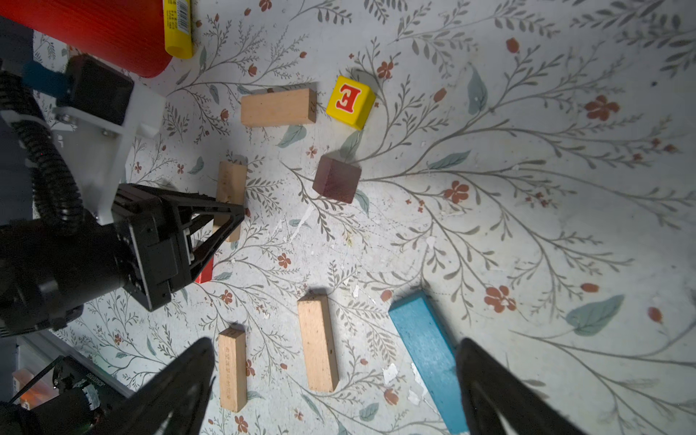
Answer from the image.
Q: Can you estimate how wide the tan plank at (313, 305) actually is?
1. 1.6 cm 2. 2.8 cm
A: 2.
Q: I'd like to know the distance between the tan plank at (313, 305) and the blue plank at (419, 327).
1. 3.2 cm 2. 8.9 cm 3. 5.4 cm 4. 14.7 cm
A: 2.
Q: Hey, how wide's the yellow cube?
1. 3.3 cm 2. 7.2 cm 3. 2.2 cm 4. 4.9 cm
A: 1.
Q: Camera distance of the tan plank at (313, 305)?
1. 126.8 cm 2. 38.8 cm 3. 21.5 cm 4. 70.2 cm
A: 3.
